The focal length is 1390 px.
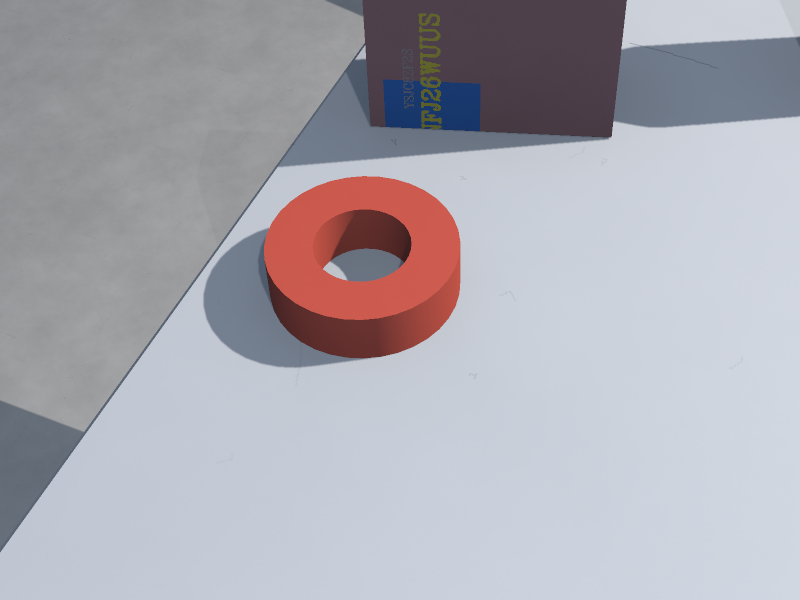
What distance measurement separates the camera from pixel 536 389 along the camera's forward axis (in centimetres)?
43.2

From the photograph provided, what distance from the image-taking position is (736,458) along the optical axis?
1.354 ft

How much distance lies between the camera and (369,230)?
46.6 centimetres

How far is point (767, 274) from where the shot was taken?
18.11 inches

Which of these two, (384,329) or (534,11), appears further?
(534,11)

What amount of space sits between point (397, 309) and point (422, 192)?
5.2 cm

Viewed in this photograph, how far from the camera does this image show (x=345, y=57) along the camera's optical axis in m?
1.95

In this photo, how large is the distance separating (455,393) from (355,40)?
1593mm

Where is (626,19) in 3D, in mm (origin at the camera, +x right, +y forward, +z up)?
(90, 550, 111)

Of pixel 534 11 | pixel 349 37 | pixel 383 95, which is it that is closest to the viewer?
pixel 534 11

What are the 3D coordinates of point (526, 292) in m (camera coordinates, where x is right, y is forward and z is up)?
(0.042, 0.458, 0.002)

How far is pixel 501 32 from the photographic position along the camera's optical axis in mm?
474

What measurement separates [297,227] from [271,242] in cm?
1.0

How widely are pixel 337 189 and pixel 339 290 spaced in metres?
0.04

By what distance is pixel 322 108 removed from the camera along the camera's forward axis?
0.52 metres

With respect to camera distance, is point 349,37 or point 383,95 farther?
point 349,37

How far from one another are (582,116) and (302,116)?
139.7 cm

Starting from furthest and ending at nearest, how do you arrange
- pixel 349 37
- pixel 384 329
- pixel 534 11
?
1. pixel 349 37
2. pixel 534 11
3. pixel 384 329

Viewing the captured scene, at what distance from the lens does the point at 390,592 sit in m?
0.39

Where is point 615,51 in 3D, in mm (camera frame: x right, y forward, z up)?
(74, 475, 85)

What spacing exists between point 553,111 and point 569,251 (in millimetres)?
59

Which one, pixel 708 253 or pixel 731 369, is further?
pixel 708 253

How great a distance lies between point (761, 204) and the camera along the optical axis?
0.48m
